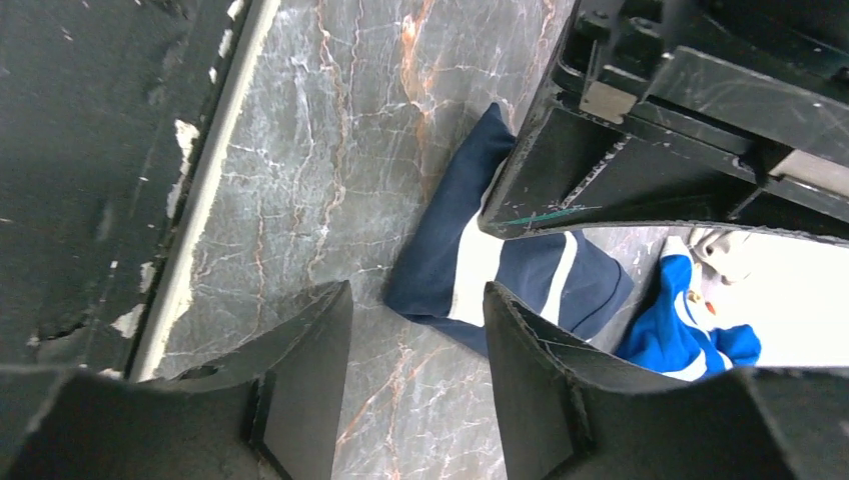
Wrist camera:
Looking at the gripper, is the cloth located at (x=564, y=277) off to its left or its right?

right

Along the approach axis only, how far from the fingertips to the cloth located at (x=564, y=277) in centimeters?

4.7

